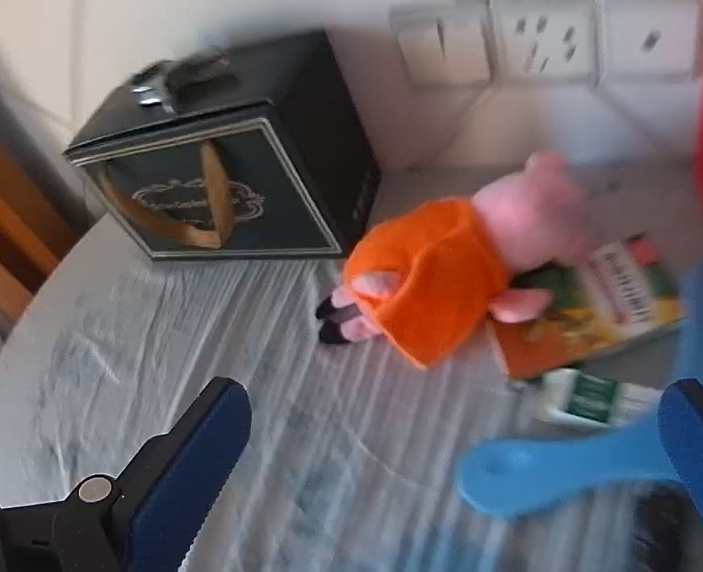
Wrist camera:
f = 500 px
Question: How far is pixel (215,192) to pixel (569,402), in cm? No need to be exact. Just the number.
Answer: 32

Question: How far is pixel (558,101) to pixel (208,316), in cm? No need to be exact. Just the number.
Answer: 40

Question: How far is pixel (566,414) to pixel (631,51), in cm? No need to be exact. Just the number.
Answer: 28

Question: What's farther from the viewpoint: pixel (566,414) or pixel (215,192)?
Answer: pixel (215,192)

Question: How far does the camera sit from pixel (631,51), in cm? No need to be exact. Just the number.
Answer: 31

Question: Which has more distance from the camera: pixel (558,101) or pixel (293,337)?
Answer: pixel (293,337)

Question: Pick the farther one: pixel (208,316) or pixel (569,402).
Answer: pixel (208,316)

